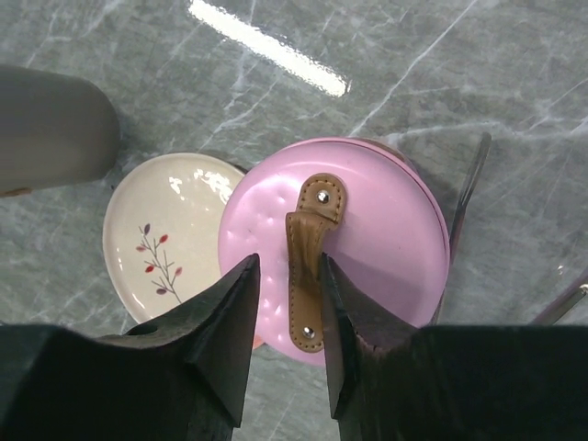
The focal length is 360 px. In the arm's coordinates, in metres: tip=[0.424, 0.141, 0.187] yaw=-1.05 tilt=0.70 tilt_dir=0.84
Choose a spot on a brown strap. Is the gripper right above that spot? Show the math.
Brown strap: at (317, 215)
Where the gripper would land: (291, 259)
Error right in the image ≈ 0.010 m
Error up in the image ≈ 0.020 m
Image right, in the arm's axes = (cos(yaw), sin(yaw)) = (cos(-1.05), sin(-1.05)) = (0.498, -0.867)
Image up, in the arm's axes = (-sin(yaw), cos(yaw)) = (0.867, 0.498)
Move = error right × image right + error up × image up = 0.010 × (0.498, -0.867) + 0.020 × (0.867, 0.498) = (0.022, 0.001) m
New position = tip + move = (0.424, 0.141) + (0.022, 0.001) = (0.446, 0.142) m
Length of the move = √(0.022² + 0.001²) = 0.022 m
Lined up (within 0.02 m)? 0.022 ≥ 0.02, so no
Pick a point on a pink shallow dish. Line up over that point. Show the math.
Pink shallow dish: at (389, 243)
Where the gripper would land: (291, 259)
Error right in the image ≈ 0.039 m
Error up in the image ≈ 0.008 m
Image right, in the arm's axes = (cos(yaw), sin(yaw)) = (cos(-1.05), sin(-1.05)) = (0.498, -0.867)
Image up, in the arm's axes = (-sin(yaw), cos(yaw)) = (0.867, 0.498)
Move = error right × image right + error up × image up = 0.039 × (0.498, -0.867) + 0.008 × (0.867, 0.498) = (0.026, -0.030) m
New position = tip + move = (0.424, 0.141) + (0.026, -0.030) = (0.450, 0.111) m
Length of the move = √(0.026² + (-0.030)²) = 0.040 m
Lined up to begin with (within 0.02 m)? 0.040 ≥ 0.02, so no
